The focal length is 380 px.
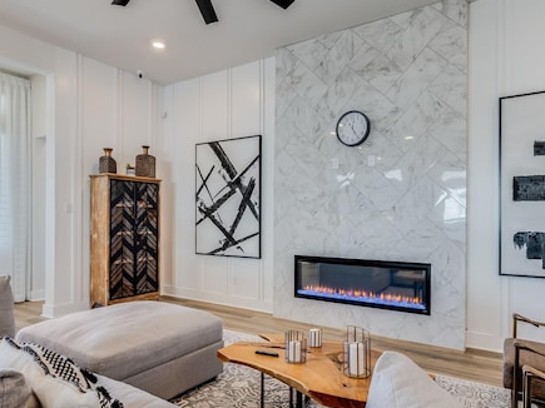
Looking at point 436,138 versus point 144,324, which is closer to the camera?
point 144,324

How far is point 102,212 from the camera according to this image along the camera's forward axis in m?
4.76

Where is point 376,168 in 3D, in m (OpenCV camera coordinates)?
(1.06, -0.35, 3.76)

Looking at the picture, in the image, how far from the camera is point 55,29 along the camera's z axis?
4252 mm

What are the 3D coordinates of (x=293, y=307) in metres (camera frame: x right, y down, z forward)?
(0.25, 1.19, 4.24)

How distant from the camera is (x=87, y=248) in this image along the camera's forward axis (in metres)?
4.90

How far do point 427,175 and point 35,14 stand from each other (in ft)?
13.5

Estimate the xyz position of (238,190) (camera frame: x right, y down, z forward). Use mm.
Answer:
(-418, -156, 4887)

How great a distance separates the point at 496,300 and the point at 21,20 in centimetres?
534

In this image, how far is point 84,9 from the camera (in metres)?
3.80

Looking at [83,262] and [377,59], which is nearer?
[377,59]

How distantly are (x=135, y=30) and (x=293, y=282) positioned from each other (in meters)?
3.20

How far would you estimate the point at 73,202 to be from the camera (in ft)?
15.8

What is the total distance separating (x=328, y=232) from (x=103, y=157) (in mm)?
2976

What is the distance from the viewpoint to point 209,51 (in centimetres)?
466

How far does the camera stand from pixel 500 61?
3.24m

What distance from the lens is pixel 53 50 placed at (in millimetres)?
4650

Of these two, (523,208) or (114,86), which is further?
(114,86)

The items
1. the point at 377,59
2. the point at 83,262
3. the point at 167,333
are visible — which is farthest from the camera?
the point at 83,262

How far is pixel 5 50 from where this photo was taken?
425 centimetres

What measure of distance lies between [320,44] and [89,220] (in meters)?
3.52

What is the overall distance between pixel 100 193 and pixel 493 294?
445cm

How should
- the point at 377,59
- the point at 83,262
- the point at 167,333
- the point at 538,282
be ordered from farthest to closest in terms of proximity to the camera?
the point at 83,262
the point at 377,59
the point at 538,282
the point at 167,333
